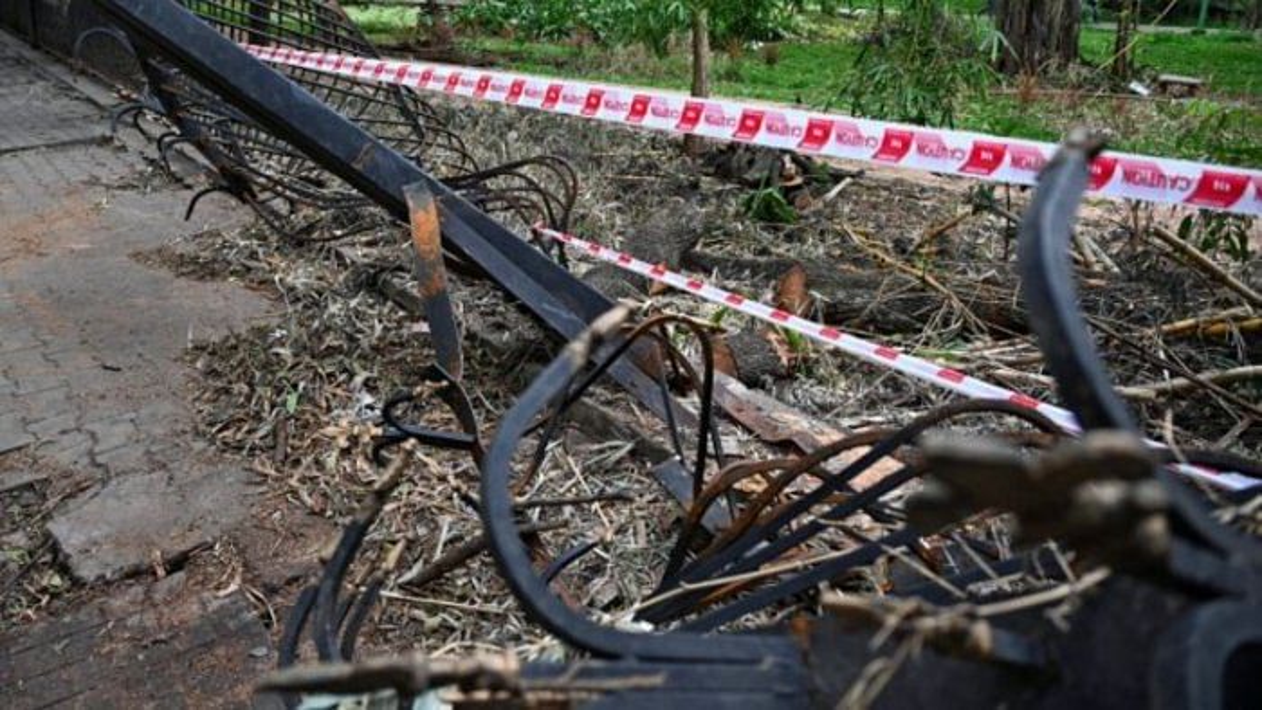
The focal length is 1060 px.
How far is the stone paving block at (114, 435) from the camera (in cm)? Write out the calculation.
Edges: (84, 429), (135, 417)
Actual size ≈ 16.0 cm
Size in pixels = √((135 − 84)² + (429 − 417)²) = 52 px
Distance = focal length × actual size / size in pixels = 1060 × 16.0 / 52 = 326.2 cm
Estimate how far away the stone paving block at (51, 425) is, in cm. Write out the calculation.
Edges: (26, 425), (76, 425)
Actual size ≈ 15.4 cm
Size in pixels = 76 − 26 = 50 px
Distance = focal length × actual size / size in pixels = 1060 × 15.4 / 50 = 326.5 cm
